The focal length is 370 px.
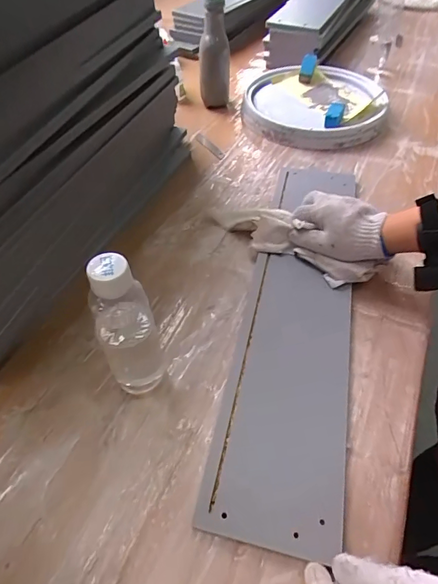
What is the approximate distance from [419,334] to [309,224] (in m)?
0.196

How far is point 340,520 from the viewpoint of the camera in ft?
1.094

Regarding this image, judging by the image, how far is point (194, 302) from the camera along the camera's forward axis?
50.1 centimetres

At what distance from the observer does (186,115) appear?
0.835 metres

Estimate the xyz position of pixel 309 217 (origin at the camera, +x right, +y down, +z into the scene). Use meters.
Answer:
(0.123, -0.101, 0.510)

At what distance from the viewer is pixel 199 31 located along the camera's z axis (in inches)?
45.22

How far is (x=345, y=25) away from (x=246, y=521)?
1.338 meters

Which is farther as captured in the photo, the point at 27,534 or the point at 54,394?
the point at 54,394

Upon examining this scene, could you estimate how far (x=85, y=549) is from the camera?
33.2cm

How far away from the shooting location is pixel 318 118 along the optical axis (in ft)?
2.703

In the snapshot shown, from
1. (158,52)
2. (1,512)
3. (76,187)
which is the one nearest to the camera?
(1,512)

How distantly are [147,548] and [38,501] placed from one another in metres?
0.117

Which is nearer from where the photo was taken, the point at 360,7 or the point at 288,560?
the point at 288,560

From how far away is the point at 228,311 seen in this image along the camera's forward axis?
49.1 cm

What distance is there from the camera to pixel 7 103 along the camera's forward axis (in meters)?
0.348

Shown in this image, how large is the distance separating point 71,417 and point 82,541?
0.387 ft

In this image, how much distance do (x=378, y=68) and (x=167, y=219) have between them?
79.1 cm

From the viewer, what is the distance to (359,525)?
336 millimetres

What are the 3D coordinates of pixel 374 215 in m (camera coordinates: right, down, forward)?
(0.200, -0.099, 0.482)

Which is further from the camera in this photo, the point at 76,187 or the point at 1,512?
the point at 76,187

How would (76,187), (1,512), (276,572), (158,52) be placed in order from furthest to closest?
(158,52) → (76,187) → (1,512) → (276,572)

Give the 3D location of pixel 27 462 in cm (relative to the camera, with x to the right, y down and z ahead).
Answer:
(-19.3, 17.2, 37.9)

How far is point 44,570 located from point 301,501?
0.234 metres
